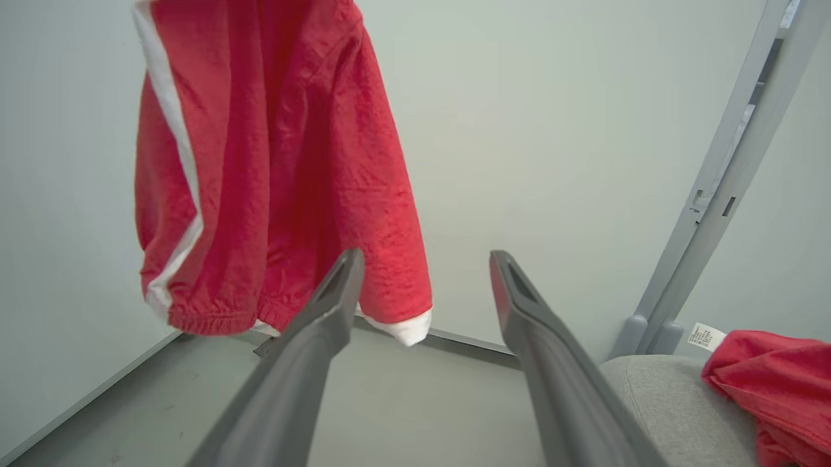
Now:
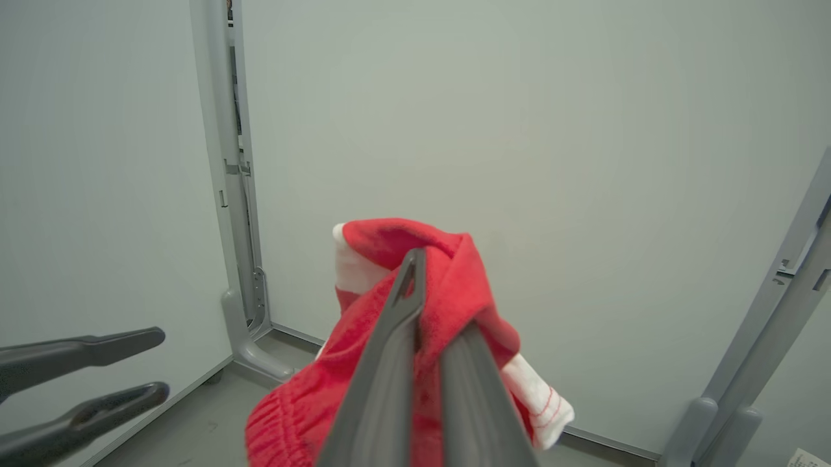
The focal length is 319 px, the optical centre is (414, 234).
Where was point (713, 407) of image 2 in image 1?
[643, 323]
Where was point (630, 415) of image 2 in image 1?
[575, 336]
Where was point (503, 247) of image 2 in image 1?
[463, 190]
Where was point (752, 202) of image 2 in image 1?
[674, 139]
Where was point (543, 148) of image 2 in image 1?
[497, 94]
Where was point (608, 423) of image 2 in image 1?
hidden
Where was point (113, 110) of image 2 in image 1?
[68, 51]
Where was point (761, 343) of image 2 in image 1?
[682, 264]
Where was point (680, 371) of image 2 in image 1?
[615, 294]
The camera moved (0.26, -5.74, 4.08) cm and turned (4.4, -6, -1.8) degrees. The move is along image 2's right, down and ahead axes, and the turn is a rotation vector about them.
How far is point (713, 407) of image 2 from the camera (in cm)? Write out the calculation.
Match in image 1: (643, 323)
Lens distortion: too large to triangulate
Depth ~ 51.5 cm
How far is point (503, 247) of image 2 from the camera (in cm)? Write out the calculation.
Match in image 1: (463, 190)
Lens distortion: small
With the camera's turn undone = (463, 190) rotated by (-4.4, 6, 1.8) degrees = (498, 216)
Shift in y = 216 - 247 = -31 px
Pixels from centre = 216 - 234 = -18 px
Depth = (focal length * move down - pixels from centre * move ahead) / shift = (319 * (-5.74) - (-18) * 4.08) / (-31) = (-1831.06 - (-73.44)) / (-31) = -1757.62 / (-31) = 56.7 cm
